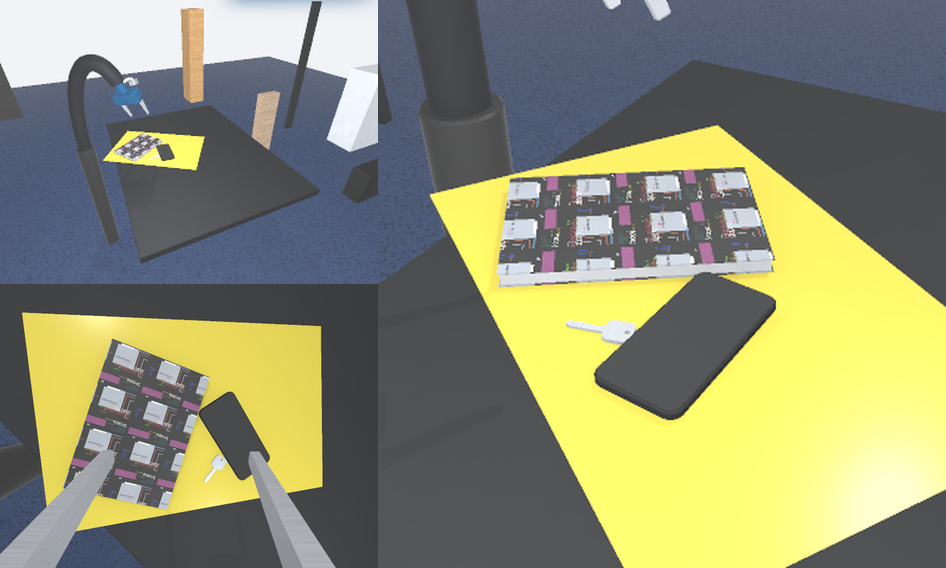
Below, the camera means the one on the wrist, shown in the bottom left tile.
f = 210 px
<question>What's the z-distance of the phone near x=233, y=433 from the camera (cm)? A rough figure will do. Number only.</question>
<answer>35</answer>
<question>What's the z-distance of the key near x=217, y=465 from the camera (cm)? A rough figure will do. Number only.</question>
<answer>35</answer>
<question>What's the z-distance of the book near x=140, y=424 from the camera (cm)? A rough figure will do. Number only.</question>
<answer>32</answer>
<question>What's the z-distance of pixel x=375, y=564 from the camera (cm)? A rough figure will do. Number only.</question>
<answer>44</answer>
<question>What's the z-distance of pixel x=91, y=562 from the camera (cm)? A rough figure will do. Number only.</question>
<answer>106</answer>
<question>What's the z-distance of pixel x=129, y=444 from the camera (cm)? A rough figure will do. Number only.</question>
<answer>31</answer>
<question>What depth does the camera see pixel x=263, y=535 at (cm)? A rough figure will do. Number only.</question>
<answer>38</answer>
<question>Which is nearer to the camera, would you say: pixel x=92, y=560 or pixel x=222, y=373?</question>
<answer>pixel x=222, y=373</answer>
